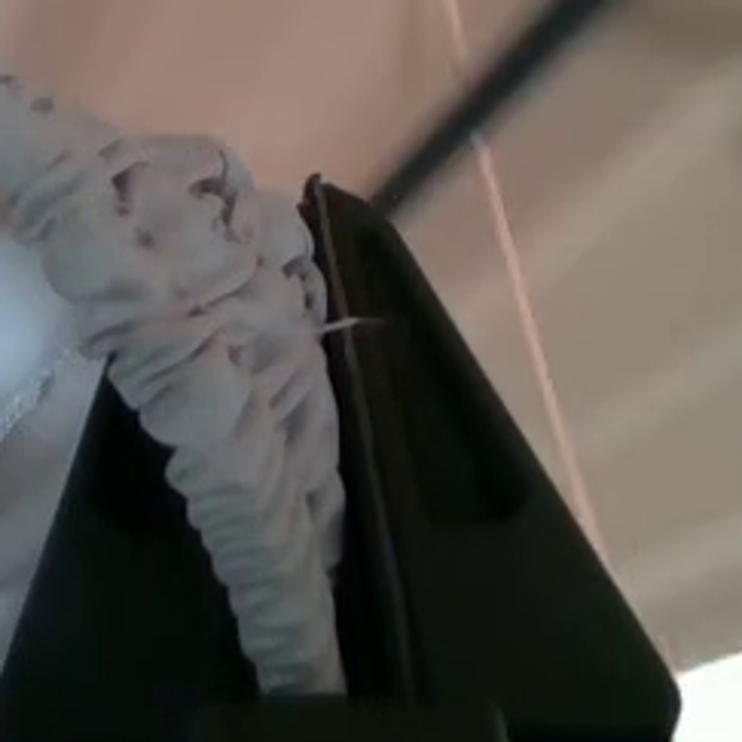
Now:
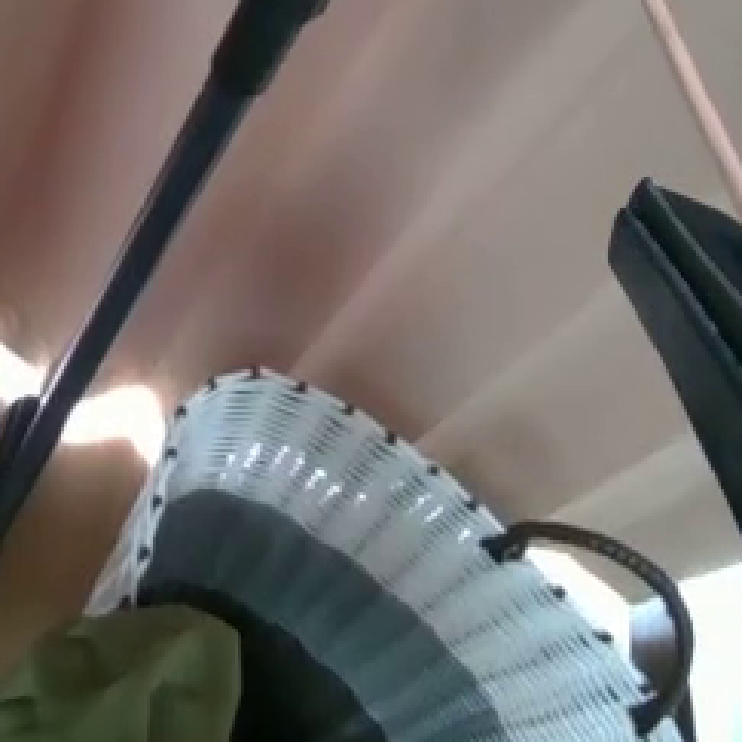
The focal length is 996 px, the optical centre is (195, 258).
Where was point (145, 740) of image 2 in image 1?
out of view
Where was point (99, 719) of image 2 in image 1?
out of view
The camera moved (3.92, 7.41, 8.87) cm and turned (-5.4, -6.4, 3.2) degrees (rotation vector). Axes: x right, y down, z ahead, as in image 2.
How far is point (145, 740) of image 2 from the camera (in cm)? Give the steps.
Match in image 1: out of view, so can't triangulate
Estimated depth ≈ 46.8 cm
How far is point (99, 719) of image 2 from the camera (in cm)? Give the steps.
Match in image 1: out of view, so can't triangulate
Estimated depth ≈ 47.3 cm
